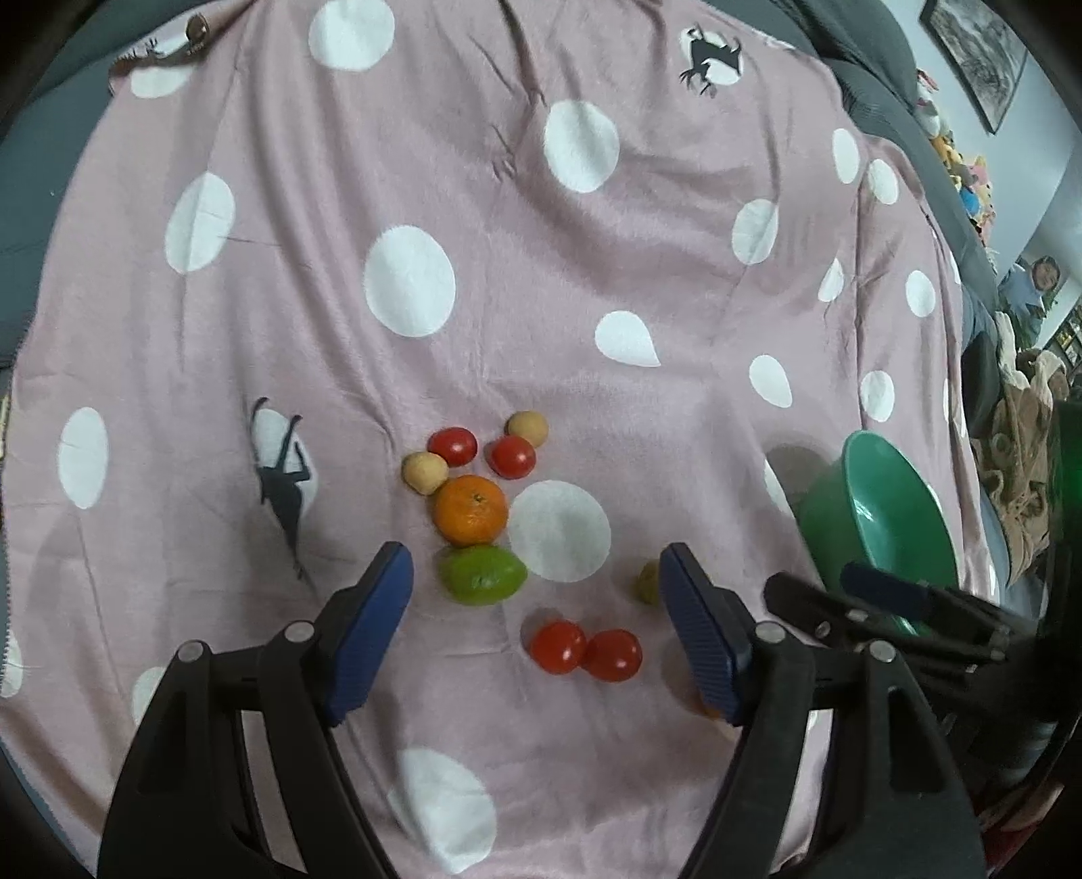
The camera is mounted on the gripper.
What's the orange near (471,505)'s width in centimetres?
4.1 cm

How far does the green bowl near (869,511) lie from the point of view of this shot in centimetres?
32.9 cm

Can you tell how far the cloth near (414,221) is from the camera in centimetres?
22.9 cm

